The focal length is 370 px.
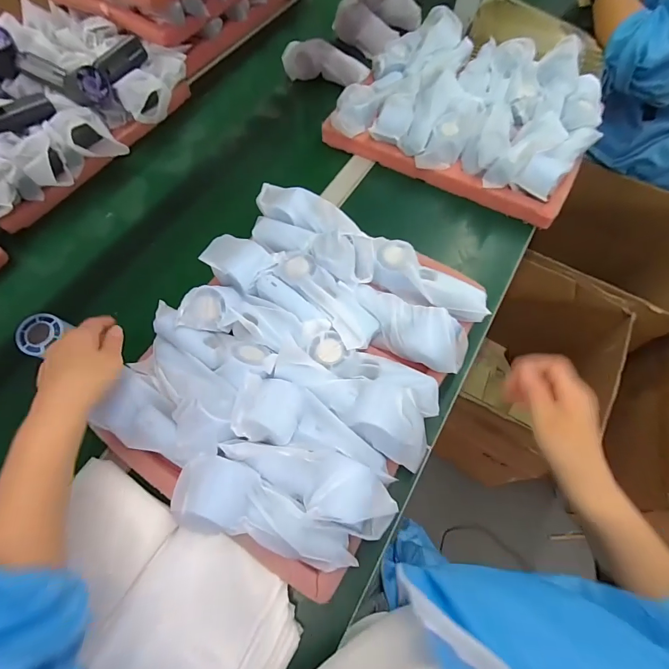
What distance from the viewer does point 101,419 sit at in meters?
0.41

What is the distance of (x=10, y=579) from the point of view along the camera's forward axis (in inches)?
9.43

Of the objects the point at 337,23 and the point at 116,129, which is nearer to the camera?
the point at 116,129

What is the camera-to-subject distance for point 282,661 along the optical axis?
356 millimetres

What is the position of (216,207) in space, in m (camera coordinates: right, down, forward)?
(-0.208, -0.223, 0.657)

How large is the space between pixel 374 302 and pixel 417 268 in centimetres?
8.2

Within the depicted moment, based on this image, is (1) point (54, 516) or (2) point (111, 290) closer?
(1) point (54, 516)

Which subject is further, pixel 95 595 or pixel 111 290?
pixel 111 290

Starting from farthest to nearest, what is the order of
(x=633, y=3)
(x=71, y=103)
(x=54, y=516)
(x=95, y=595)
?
(x=633, y=3) → (x=71, y=103) → (x=95, y=595) → (x=54, y=516)

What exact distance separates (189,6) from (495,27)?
2.079ft

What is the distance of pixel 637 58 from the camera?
738 millimetres

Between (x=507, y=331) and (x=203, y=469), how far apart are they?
949 mm

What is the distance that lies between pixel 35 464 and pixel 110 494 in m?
0.12

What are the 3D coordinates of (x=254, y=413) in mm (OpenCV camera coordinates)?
(-85, 84, 395)

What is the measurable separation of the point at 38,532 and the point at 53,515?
1.5 cm

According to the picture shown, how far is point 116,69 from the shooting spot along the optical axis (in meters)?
0.66

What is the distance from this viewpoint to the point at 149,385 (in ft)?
1.40

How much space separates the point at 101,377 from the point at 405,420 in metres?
0.30

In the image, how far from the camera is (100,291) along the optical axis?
56.0cm

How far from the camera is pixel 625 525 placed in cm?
31.4

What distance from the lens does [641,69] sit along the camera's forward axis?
73.3 centimetres

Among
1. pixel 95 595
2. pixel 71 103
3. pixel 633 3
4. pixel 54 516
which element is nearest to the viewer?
pixel 54 516

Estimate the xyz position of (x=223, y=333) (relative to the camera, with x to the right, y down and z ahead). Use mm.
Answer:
(-138, -2, 464)
